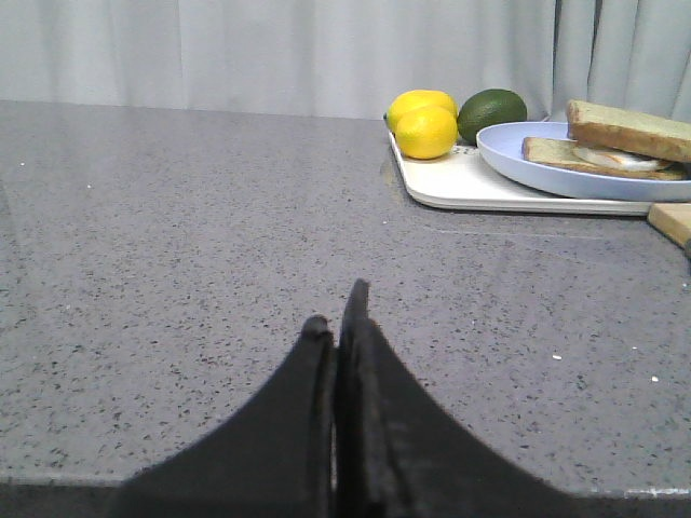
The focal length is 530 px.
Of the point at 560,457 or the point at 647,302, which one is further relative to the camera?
the point at 647,302

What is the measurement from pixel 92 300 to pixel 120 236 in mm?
86

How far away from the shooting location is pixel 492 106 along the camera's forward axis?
60.9cm

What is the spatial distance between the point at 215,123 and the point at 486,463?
67.7 cm

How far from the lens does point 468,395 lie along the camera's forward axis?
234 mm

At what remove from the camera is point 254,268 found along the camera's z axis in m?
0.333

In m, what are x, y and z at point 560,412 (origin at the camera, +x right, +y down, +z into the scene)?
(0.091, 0.076, 0.227)

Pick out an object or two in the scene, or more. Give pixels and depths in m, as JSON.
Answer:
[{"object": "bread", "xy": [632, 130], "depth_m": 0.465}]

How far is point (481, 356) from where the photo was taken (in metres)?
0.260

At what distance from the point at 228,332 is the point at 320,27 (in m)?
0.558

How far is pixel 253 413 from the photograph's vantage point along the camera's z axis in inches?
3.05

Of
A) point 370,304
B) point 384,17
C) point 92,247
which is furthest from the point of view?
point 384,17

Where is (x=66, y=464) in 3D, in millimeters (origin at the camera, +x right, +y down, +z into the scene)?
(-101, 82, 192)

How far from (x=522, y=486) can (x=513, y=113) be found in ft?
1.960

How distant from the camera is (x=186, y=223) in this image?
0.394 meters

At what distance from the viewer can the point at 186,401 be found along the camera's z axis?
22.3cm

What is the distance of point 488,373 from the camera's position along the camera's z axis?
0.248m

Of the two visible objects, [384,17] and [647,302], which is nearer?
[647,302]
